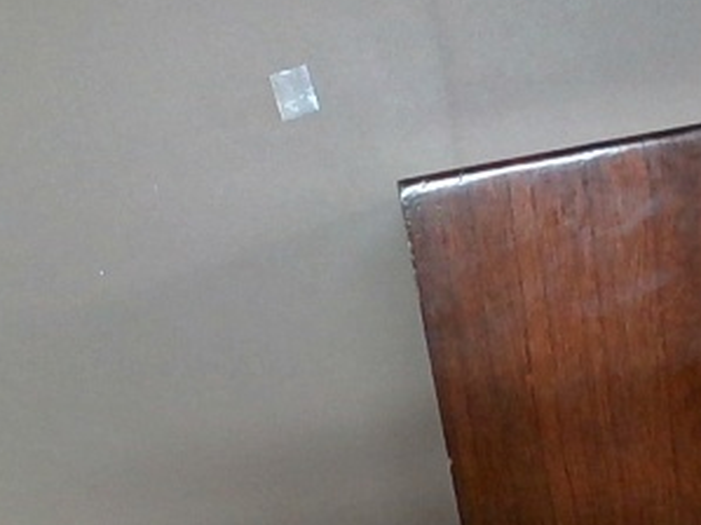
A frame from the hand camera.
distance between the surface at [556, 183] and the surface at [280, 380] (cm): 28
the surface at [106, 179] ↔ the surface at [191, 127] distance (cm): 6
Euclidean distance the surface at [542, 312] to the surface at [186, 78] (cm): 31
the surface at [191, 127] z-depth (cm): 57
deeper of the surface at [542, 312] and the surface at [106, 179]: surface at [106, 179]
the surface at [186, 78] depth (from camera) (cm): 57
camera-to-surface at [280, 380] distance (cm): 57
